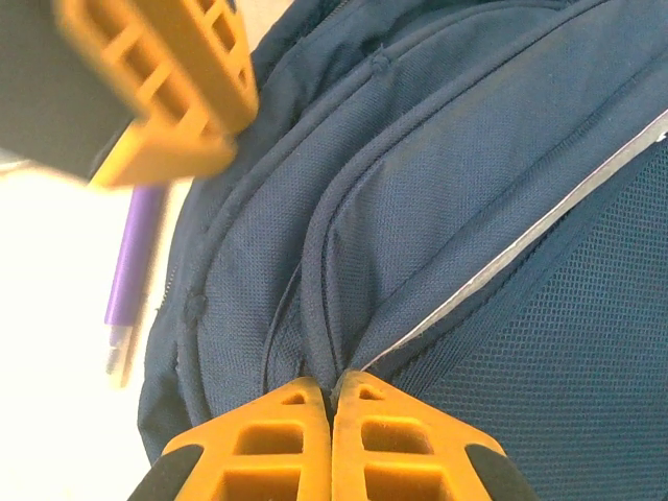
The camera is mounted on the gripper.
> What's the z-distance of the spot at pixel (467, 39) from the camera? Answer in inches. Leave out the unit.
5.7
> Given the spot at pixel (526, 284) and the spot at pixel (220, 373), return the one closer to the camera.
spot at pixel (220, 373)
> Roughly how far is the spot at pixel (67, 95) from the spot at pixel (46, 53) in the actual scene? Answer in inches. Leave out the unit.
0.4
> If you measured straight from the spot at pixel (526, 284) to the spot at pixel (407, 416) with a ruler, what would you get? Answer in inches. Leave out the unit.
3.5
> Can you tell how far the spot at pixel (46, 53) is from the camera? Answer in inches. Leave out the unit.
3.4
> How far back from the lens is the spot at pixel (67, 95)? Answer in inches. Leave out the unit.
3.7
